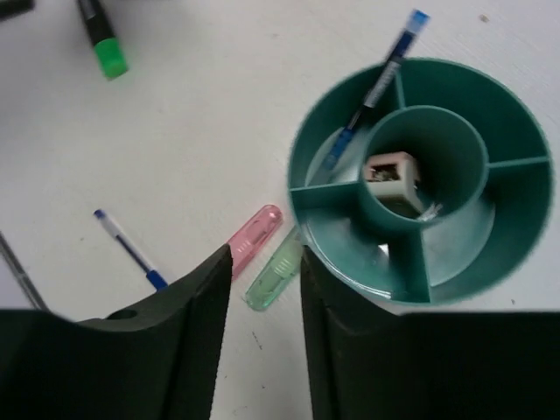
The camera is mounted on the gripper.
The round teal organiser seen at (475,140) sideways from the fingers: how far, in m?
right: 0.105 meters
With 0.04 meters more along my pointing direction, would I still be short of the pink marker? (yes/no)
yes
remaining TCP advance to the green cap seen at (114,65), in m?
0.250 meters
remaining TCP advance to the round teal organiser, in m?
0.058 meters
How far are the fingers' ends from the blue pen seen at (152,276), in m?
0.199 meters
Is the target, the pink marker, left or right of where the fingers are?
left
